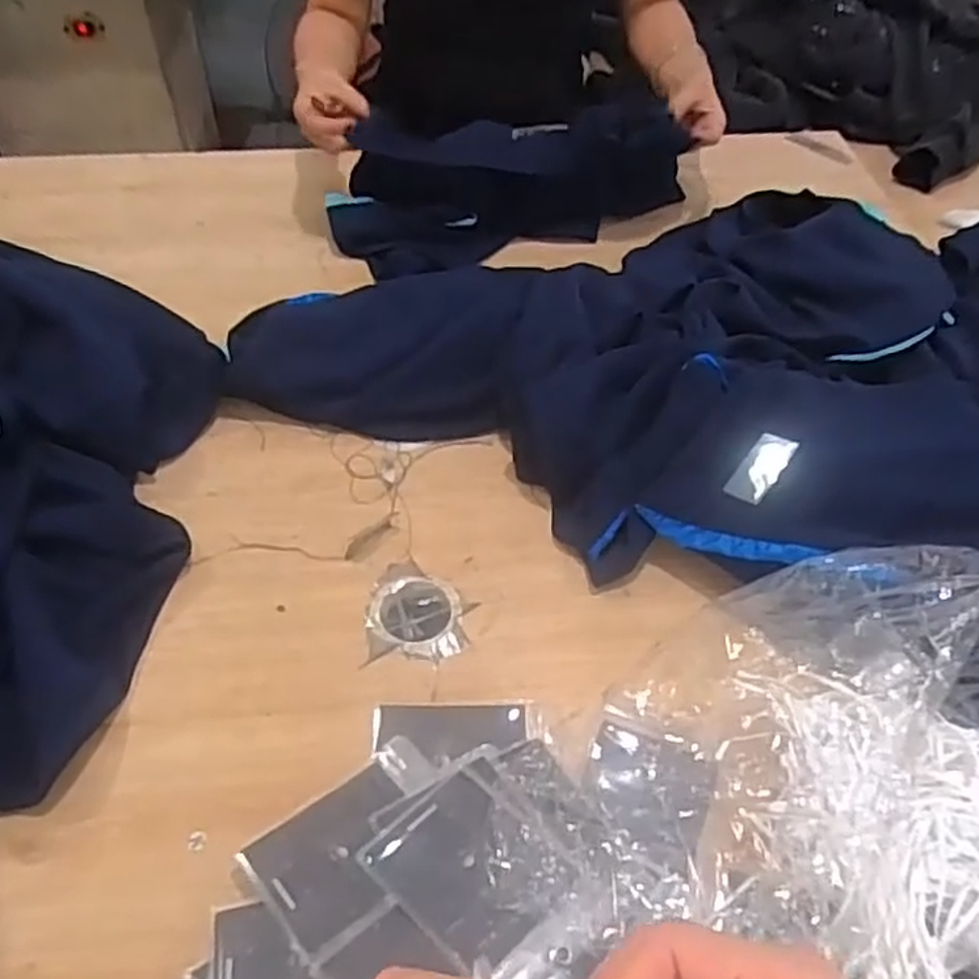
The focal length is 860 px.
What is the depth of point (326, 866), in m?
0.517
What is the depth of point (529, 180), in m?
0.874
